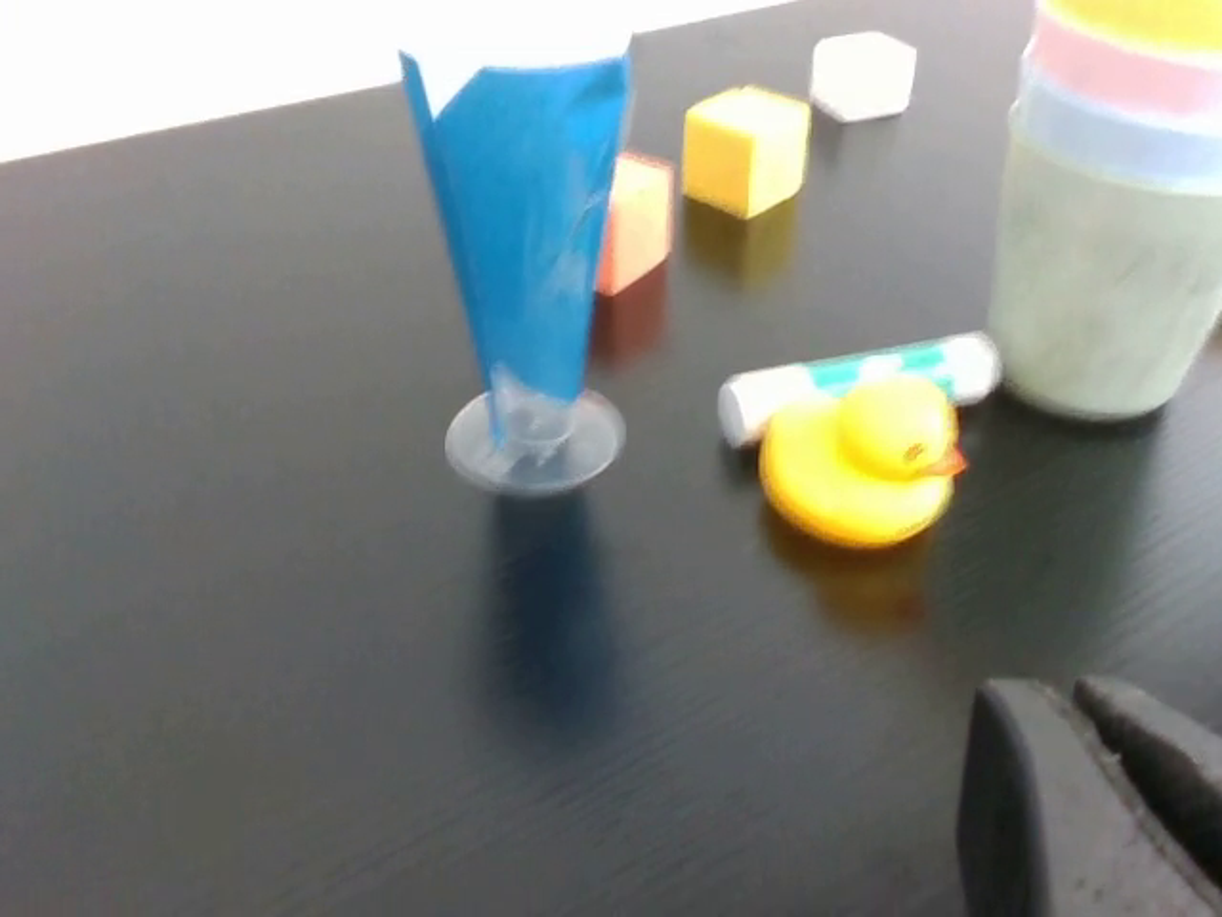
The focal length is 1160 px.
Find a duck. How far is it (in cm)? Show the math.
Location: (860, 469)
Edges: (768, 498), (958, 438)
Span in the image = sqrt((958 - 768)**2 + (498 - 438)**2) = 199 px
Actual span ~ 5.2 cm
Distance from the camera = focal length * actual span / span in the image = 1160 * 5.2 / 199 = 30.3 cm
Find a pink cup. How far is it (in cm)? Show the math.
Location: (1169, 86)
Edges: (1117, 108), (1136, 46)
Span in the image = sqrt((1136 - 1117)**2 + (108 - 46)**2) = 65 px
Actual span ~ 1.5 cm
Distance from the camera = focal length * actual span / span in the image = 1160 * 1.5 / 65 = 26.8 cm
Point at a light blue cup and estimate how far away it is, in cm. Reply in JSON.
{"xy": [1100, 142], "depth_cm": 29.3}
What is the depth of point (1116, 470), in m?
0.339
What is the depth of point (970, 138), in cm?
54.7
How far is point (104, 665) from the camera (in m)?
0.269
